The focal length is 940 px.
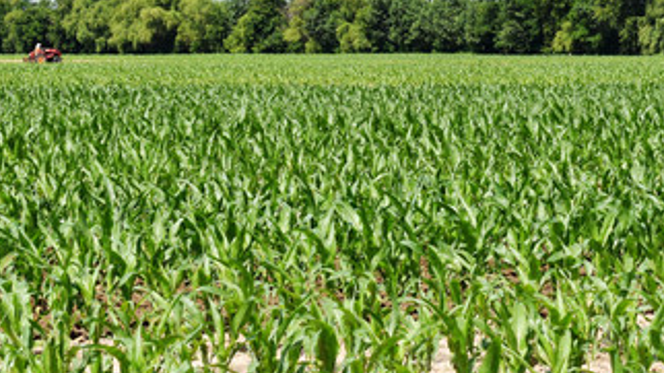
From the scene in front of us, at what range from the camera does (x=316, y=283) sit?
7.13m

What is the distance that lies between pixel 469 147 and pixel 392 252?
624 cm

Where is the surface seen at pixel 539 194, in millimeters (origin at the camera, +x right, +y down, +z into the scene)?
(1786, 66, 8220)

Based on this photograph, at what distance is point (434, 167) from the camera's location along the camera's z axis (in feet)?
37.3

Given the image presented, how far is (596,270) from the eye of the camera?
256 inches

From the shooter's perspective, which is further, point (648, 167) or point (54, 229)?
point (648, 167)

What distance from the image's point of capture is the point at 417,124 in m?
14.9

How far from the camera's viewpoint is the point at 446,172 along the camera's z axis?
11426 millimetres

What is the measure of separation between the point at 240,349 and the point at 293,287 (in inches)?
25.1

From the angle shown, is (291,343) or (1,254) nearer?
(291,343)

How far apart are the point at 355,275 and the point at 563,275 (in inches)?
53.3

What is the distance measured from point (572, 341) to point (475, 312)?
958 mm

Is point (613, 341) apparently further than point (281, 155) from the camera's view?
No

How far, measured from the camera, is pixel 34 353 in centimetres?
490

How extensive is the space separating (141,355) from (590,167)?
28.1 ft

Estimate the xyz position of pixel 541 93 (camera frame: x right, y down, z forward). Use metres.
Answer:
(5.28, -2.35, 23.85)

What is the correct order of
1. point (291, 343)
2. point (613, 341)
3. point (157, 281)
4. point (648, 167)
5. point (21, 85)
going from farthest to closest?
point (21, 85) > point (648, 167) > point (157, 281) > point (613, 341) > point (291, 343)

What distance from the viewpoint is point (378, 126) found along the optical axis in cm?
1558

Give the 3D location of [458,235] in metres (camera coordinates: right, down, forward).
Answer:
(0.95, 0.37, 7.14)

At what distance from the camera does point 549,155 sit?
11.7 metres

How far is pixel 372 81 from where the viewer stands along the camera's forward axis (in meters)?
40.8

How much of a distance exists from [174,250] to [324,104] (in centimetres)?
1326

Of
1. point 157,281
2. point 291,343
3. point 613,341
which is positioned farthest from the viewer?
point 157,281
